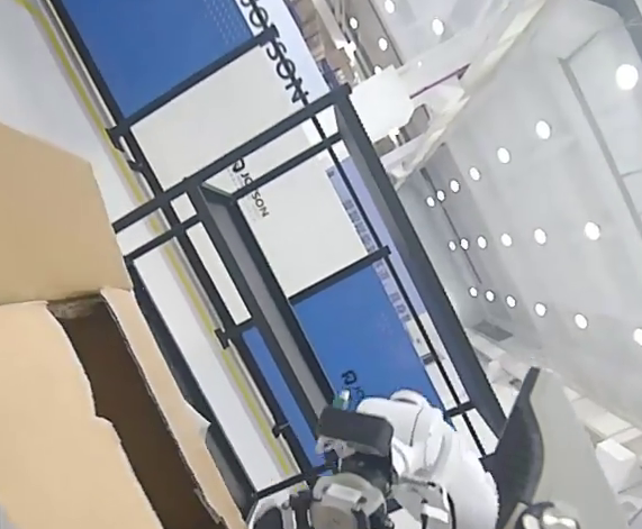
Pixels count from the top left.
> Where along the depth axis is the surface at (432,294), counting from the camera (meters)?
I'd say 1.132 m.
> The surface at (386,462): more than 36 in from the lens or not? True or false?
False.
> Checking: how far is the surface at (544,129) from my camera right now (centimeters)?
It's about 584.8 cm away.
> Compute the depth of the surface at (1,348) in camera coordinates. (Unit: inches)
Somewhere near 10.2 in.
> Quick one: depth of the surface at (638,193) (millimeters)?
Around 5322 mm.
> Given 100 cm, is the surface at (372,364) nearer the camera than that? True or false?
False.
